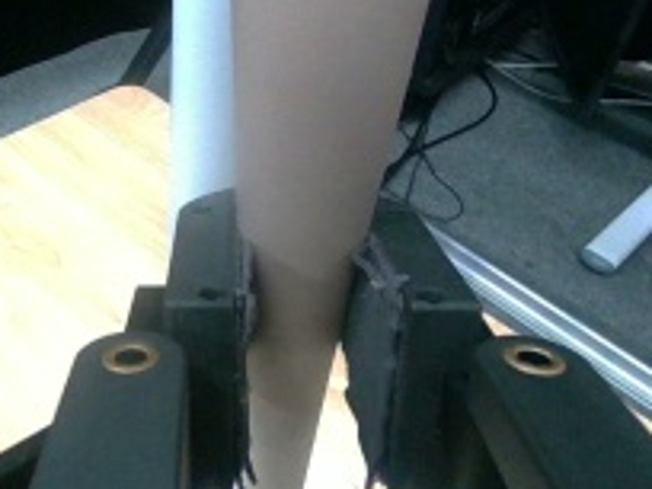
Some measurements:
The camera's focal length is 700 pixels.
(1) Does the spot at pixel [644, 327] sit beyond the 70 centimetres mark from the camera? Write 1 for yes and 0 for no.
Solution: 1
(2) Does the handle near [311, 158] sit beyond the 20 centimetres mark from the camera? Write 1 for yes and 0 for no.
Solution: 0
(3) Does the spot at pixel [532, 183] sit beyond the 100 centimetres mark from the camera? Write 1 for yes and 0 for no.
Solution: 1
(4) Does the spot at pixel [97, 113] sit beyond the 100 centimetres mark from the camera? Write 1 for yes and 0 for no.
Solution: 0
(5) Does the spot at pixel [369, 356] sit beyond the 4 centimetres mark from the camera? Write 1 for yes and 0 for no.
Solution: 1
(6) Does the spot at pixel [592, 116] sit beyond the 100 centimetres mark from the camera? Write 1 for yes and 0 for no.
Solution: 1
